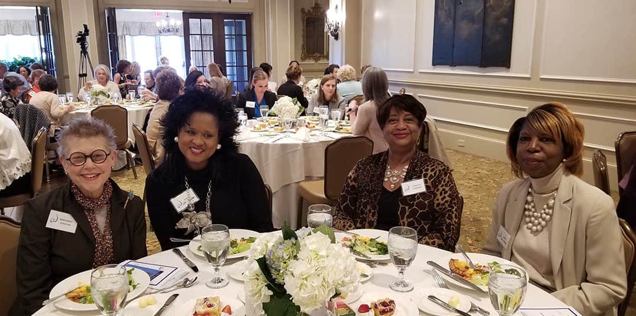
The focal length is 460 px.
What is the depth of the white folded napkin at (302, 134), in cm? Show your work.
Edges: (293, 136), (310, 136)
True size parallel to the image plane ≈ 15.5 cm
Apparent size = 310 - 293 = 17 px
Distance from the camera = focal length × true size / apparent size = 460 × 15.5 / 17 = 419.4 cm
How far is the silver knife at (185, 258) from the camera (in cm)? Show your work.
Edges: (174, 248), (198, 272)
True size parallel to the image plane ≈ 12.1 cm
Apparent size = √((198 - 174)² + (272 - 248)²) = 34 px
Distance from the camera = focal length × true size / apparent size = 460 × 12.1 / 34 = 163.7 cm
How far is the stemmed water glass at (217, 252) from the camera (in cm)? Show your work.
Edges: (215, 224), (215, 288)
True size parallel to the image plane ≈ 19.2 cm
Apparent size = 288 - 224 = 64 px
Distance from the camera = focal length × true size / apparent size = 460 × 19.2 / 64 = 138.0 cm
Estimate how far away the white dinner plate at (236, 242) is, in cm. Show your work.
Edges: (188, 245), (259, 236)
True size parallel to the image plane ≈ 28.0 cm
Apparent size = √((259 - 188)² + (245 - 236)²) = 72 px
Distance from the camera = focal length × true size / apparent size = 460 × 28.0 / 72 = 178.9 cm
